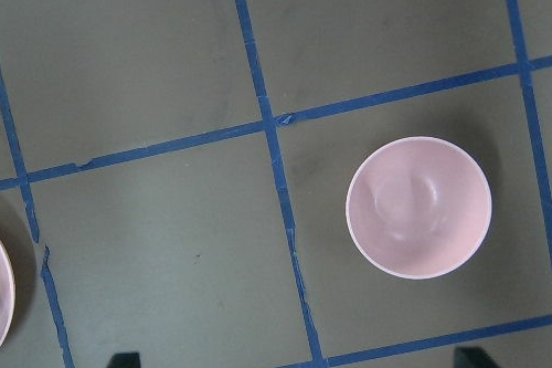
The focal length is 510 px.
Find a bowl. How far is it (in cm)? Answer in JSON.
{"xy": [420, 197], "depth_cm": 46.2}
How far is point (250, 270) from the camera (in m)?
0.483
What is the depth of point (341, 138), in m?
0.467
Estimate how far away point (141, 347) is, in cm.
49.5
